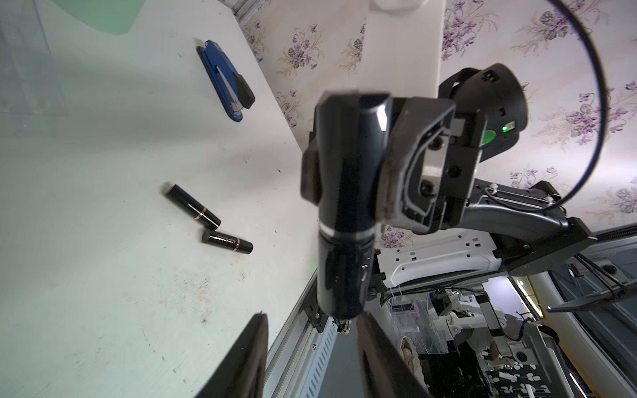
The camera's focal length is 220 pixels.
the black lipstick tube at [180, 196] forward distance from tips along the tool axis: 8 inches.
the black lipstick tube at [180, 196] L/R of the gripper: Left.
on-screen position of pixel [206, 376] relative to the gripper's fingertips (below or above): Below.
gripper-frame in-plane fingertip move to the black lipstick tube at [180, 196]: Left: 7 inches, then down: 2 inches.
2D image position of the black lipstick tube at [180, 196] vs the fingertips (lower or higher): Higher.
